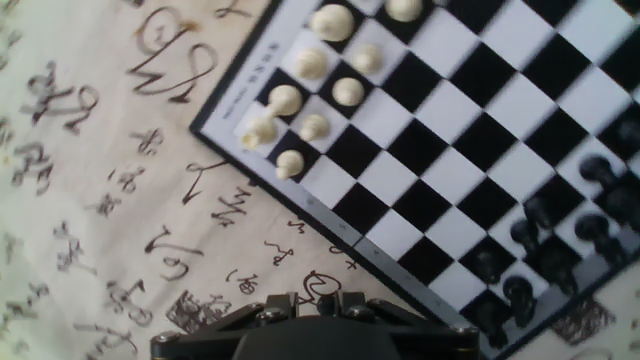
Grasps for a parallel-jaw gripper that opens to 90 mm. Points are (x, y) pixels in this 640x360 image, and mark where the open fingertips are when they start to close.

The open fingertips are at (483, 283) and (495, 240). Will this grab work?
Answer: Yes

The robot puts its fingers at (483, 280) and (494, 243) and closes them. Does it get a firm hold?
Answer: Yes

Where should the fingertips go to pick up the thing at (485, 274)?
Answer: [[458, 272], [515, 254]]

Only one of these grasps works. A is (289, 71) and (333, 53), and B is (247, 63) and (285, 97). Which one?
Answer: A

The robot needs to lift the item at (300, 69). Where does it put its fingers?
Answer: [[292, 45], [330, 80]]

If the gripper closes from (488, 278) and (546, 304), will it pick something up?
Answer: Yes

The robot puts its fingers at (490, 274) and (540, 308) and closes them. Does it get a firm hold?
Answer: Yes

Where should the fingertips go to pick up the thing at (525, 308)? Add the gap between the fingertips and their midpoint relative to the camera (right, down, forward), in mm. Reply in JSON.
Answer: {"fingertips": [[490, 276], [538, 309]], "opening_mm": 31, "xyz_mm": [100, 61, 238]}

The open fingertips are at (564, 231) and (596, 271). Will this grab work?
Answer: No

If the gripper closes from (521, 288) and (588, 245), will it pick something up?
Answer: No

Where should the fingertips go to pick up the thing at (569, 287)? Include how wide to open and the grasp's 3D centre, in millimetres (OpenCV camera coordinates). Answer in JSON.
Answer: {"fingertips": [[527, 243], [580, 291]], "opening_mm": 39, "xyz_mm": [116, 46, 229]}

